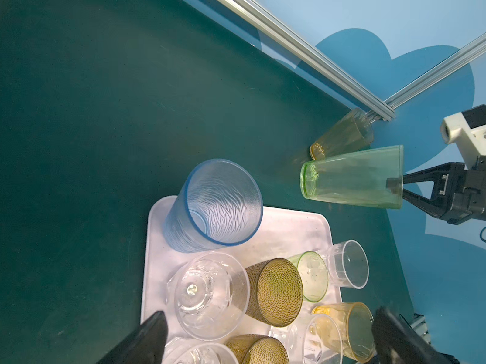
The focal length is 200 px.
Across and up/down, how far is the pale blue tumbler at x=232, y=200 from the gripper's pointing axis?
Left by 4 centimetres, down by 3 centimetres.
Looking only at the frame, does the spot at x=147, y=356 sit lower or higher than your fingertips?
Lower.
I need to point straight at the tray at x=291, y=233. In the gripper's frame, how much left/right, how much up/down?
Right by 5 centimetres, down by 16 centimetres.
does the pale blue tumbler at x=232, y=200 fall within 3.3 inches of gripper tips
No.
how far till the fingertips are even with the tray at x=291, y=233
29 centimetres.
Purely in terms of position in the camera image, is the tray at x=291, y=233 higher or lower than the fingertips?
Higher.
